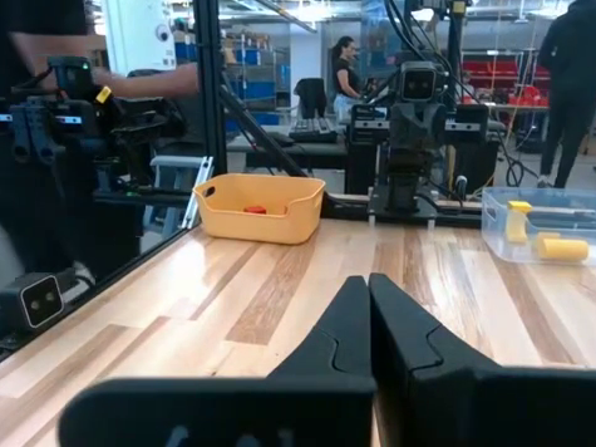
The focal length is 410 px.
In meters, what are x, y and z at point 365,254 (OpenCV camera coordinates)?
(0.105, 0.047, 0.619)

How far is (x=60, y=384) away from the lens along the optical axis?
1.197 feet

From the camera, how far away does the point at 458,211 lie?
774mm

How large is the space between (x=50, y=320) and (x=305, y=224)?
36.0cm

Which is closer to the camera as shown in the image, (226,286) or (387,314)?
(387,314)

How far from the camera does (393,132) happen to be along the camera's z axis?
56.9cm

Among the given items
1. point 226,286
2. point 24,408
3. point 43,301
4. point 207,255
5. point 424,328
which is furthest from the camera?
point 207,255

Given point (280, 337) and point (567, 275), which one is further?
point (567, 275)

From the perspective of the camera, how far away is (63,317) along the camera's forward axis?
46.5cm

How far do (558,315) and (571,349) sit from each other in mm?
65

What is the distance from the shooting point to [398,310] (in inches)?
3.17

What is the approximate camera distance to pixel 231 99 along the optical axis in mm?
756

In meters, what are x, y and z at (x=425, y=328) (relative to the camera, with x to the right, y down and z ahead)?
(0.023, 0.019, 0.072)

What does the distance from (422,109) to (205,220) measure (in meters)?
0.374

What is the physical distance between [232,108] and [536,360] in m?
0.623

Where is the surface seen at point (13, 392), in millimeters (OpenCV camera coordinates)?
(-242, 144, 357)

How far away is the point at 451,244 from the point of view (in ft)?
2.140

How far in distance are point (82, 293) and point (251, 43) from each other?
410.6 centimetres

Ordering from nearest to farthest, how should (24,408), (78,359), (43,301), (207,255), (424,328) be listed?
(424,328) < (24,408) < (78,359) < (43,301) < (207,255)

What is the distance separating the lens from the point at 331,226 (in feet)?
2.441

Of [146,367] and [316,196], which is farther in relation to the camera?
[316,196]

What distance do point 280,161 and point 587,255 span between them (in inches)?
20.81

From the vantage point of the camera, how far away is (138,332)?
17.22 inches
